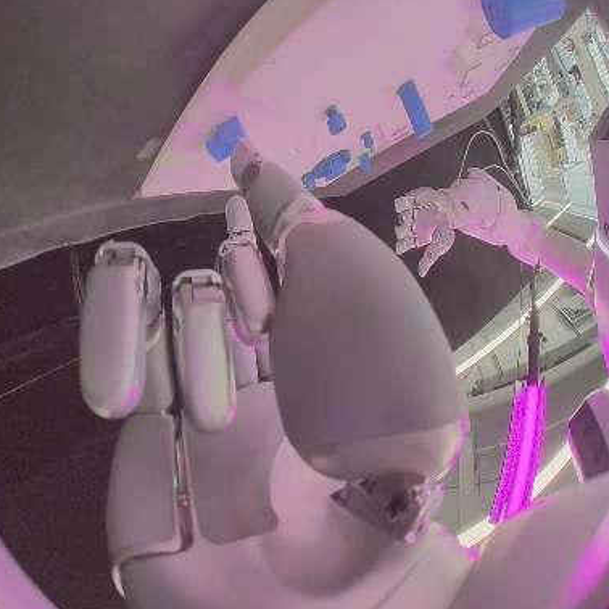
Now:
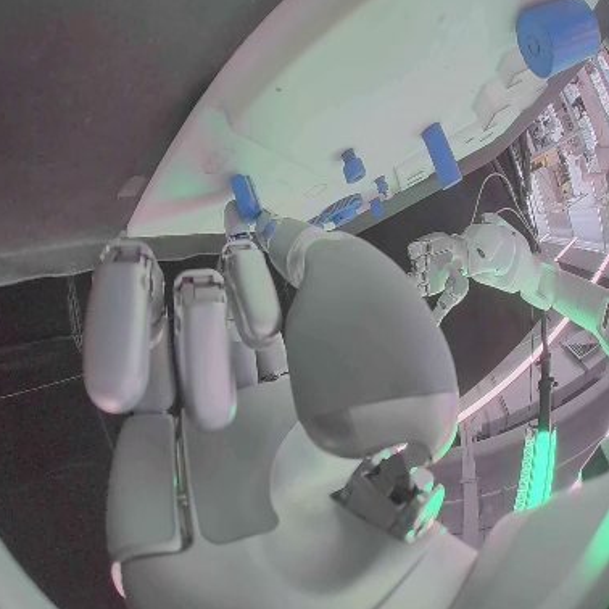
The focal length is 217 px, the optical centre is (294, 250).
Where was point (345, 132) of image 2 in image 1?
[330, 92]
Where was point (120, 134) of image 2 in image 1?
[142, 105]
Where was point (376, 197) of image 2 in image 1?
[364, 153]
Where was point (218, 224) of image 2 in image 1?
[219, 181]
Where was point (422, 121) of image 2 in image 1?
[398, 79]
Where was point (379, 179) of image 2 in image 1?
[365, 135]
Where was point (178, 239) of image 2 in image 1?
[183, 199]
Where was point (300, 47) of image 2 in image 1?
[288, 31]
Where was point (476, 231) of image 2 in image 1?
[461, 184]
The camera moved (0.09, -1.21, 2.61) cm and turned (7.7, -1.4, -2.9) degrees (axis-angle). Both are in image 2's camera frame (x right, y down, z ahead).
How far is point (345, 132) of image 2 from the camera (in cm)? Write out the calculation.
In image 1: (330, 92)
Lens distortion: too large to triangulate
Depth: about 10.8 cm
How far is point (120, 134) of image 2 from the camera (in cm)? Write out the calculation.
In image 1: (142, 105)
Lens distortion: too large to triangulate
Depth: about 7.0 cm
